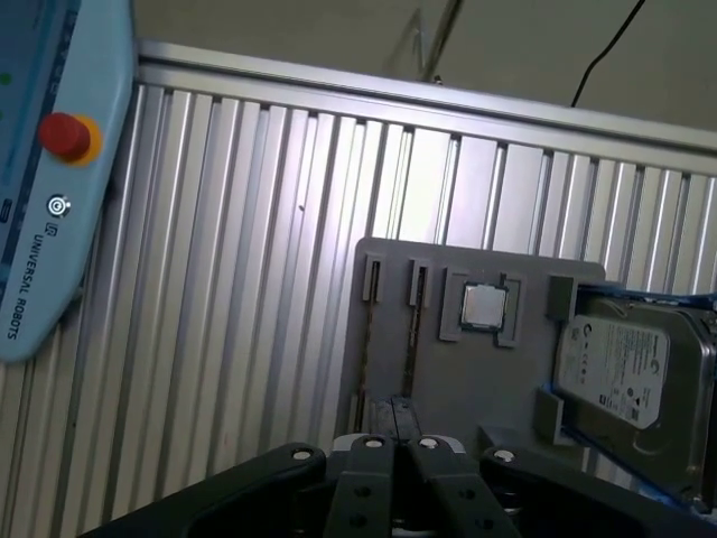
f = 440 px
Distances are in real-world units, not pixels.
Q: How far does the spot at pixel (564, 453) sit from the spot at pixel (123, 383)?
A: 368 mm or so.
Q: How far does the teach pendant located at (44, 168) sit from the grey parts holder located at (472, 369)?
A: 358 mm or so.
Q: How far does the spot at pixel (268, 336) sit from the thin dark strip located at (412, 343)?
A: 117 mm or so.
Q: How far does the spot at pixel (573, 285) sit from the spot at pixel (124, 123)?
A: 372 mm or so.
Q: How far does the spot at pixel (543, 76) sit from the spot at pixel (509, 72)?
A: 84 mm or so.
Q: How far away from the viewer does the grey parts holder located at (472, 369) sit?
A: About 358 mm from the camera.
Q: How far into the scene is the spot at pixel (543, 76), counting from the camera?
A: The depth is 1036 mm.
